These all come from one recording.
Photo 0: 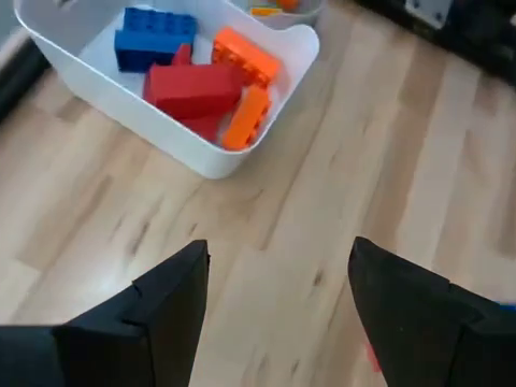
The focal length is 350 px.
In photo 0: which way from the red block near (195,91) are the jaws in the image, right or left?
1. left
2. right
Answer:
2
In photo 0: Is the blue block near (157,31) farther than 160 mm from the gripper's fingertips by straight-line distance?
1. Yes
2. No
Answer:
1
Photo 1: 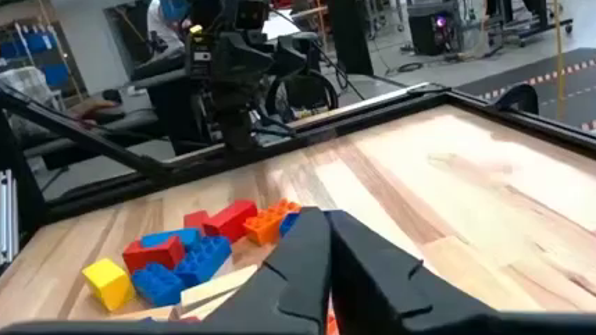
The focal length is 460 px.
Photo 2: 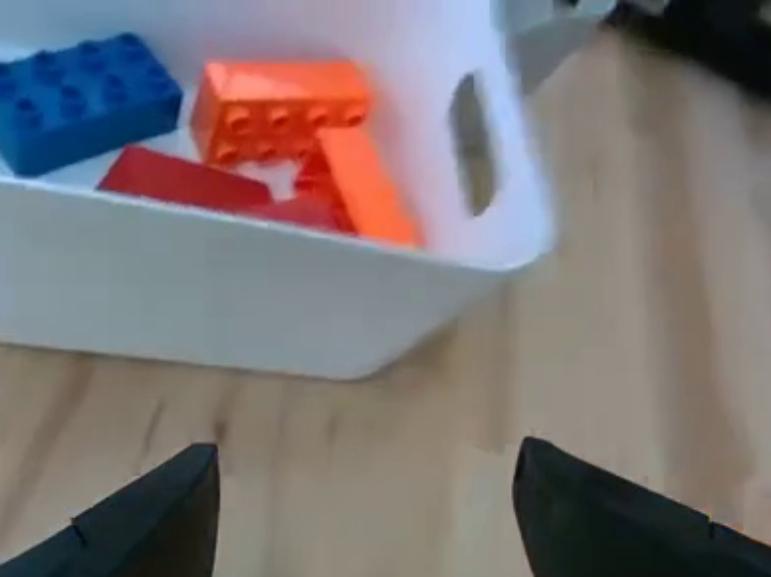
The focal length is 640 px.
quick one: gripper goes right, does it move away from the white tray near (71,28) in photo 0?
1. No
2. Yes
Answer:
2
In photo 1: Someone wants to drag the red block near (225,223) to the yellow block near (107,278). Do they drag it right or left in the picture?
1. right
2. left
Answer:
2
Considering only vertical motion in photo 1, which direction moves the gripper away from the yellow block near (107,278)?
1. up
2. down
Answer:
1
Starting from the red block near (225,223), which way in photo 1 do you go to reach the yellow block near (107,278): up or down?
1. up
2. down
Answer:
2
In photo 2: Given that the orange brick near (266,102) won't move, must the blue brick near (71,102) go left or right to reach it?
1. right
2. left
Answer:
1
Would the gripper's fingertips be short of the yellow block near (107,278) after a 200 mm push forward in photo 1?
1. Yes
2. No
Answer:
1
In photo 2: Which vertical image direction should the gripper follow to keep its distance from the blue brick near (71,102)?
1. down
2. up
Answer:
1
